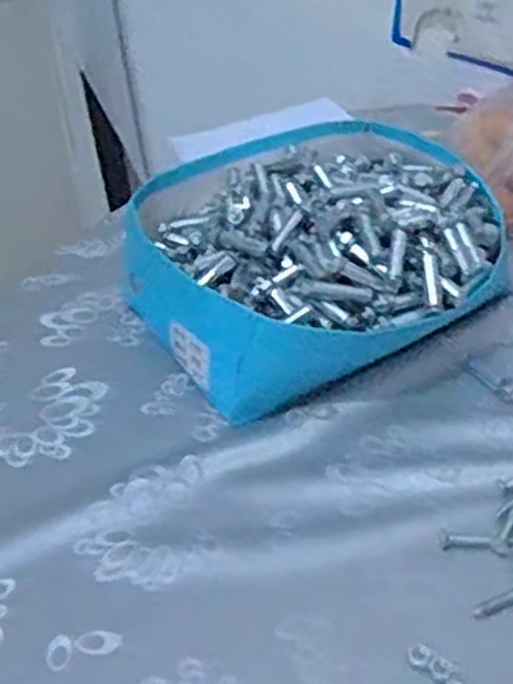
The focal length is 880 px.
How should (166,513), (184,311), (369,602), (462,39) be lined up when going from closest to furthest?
(369,602)
(166,513)
(184,311)
(462,39)

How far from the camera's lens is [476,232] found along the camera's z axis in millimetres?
651

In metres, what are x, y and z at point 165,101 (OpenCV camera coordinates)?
(-0.156, -0.417, 1.489)

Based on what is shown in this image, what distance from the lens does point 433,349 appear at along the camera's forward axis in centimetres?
69.1

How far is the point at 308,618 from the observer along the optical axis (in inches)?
20.81

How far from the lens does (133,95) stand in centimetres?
146.5

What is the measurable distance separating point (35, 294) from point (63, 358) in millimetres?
108

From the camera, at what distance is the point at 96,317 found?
0.75m

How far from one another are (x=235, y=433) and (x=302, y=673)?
0.590 ft

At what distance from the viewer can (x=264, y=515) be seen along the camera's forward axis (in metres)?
0.58

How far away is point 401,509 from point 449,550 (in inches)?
1.66

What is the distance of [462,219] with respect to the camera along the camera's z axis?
2.146 feet

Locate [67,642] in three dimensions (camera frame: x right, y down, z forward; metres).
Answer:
(-0.106, 0.169, 0.525)

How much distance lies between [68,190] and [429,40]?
69.5cm

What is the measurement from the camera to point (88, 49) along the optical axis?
4.565ft

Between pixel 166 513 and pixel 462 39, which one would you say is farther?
pixel 462 39

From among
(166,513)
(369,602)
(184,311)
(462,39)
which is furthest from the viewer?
(462,39)

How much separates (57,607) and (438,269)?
1.079ft

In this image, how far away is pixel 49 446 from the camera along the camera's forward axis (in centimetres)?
63.8

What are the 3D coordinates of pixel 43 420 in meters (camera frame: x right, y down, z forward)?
(-0.154, 0.055, 0.655)

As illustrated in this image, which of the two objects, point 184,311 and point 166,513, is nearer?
point 166,513

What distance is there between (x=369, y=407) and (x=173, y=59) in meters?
1.00
